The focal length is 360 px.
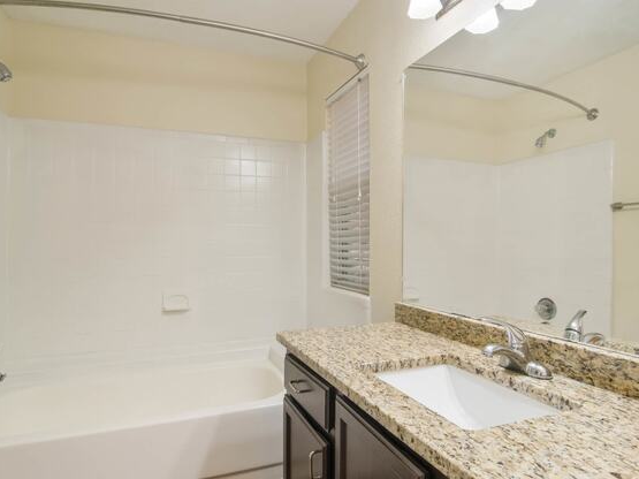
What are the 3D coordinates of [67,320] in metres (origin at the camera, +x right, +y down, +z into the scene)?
(-1.53, 0.49, 2.18)

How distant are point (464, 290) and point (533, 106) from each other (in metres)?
0.65

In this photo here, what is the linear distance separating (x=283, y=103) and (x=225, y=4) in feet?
2.54

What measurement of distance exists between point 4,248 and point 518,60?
105 inches

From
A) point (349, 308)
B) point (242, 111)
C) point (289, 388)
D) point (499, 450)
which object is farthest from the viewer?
point (242, 111)

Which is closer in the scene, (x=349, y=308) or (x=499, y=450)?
(x=499, y=450)

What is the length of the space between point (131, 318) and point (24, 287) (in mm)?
609

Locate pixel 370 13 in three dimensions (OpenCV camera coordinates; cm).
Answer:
(26, -116, 186)

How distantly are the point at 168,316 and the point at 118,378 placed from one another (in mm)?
449

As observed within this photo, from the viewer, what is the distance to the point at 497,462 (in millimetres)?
554

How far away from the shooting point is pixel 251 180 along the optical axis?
2608mm

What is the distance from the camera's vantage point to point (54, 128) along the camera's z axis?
7.11ft

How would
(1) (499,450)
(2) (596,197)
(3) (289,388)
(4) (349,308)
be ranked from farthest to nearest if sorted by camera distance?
(4) (349,308) > (3) (289,388) > (2) (596,197) > (1) (499,450)

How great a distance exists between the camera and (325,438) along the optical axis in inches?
40.0

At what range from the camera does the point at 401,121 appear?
161 centimetres

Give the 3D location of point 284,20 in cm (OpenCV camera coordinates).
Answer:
(-21, -131, 215)

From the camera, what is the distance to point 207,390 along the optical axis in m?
2.33

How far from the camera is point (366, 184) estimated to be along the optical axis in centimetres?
193

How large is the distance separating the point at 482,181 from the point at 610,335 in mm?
610

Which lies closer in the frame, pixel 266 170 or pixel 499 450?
pixel 499 450

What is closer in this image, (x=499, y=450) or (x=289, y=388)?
(x=499, y=450)

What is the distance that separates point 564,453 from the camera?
585 mm

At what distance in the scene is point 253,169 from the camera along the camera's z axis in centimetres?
262
